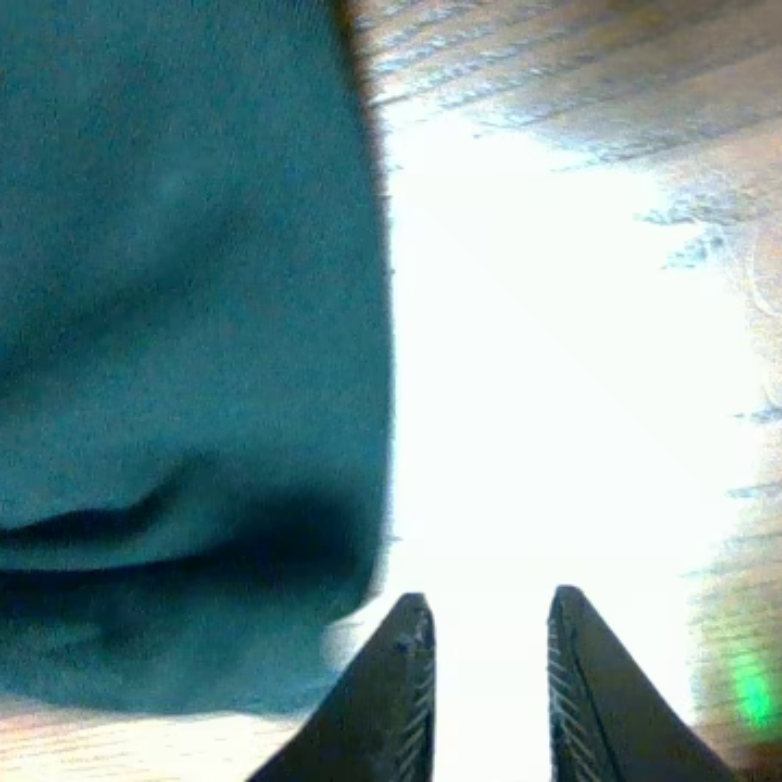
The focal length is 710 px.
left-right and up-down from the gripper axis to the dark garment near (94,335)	Left 94mm / up 13mm.
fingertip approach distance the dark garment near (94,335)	85mm.
